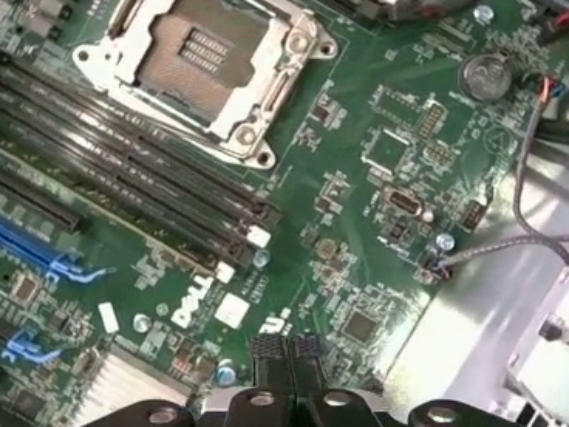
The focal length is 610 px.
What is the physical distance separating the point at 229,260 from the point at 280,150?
5.4cm

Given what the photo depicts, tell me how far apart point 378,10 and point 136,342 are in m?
0.182

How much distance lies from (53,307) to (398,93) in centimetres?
18.6

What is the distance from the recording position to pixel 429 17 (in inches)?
9.85

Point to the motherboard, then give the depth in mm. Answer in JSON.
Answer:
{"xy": [384, 149], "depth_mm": 273}

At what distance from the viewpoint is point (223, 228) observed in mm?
274

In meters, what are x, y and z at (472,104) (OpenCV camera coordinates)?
(0.084, -0.049, 0.272)

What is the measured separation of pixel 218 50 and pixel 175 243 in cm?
8.9

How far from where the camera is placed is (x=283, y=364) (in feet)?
0.457

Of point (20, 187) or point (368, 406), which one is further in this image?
point (20, 187)

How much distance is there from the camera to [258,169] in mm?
274

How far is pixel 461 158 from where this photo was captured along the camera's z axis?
274 mm

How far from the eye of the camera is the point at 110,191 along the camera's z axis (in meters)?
0.272

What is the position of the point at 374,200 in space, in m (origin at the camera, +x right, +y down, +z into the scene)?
(0.040, -0.006, 0.276)

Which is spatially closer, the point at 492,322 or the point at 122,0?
the point at 122,0

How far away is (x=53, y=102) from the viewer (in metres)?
0.271

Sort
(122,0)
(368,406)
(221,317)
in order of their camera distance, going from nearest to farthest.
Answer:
(368,406)
(122,0)
(221,317)

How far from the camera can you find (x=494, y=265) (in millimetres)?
290
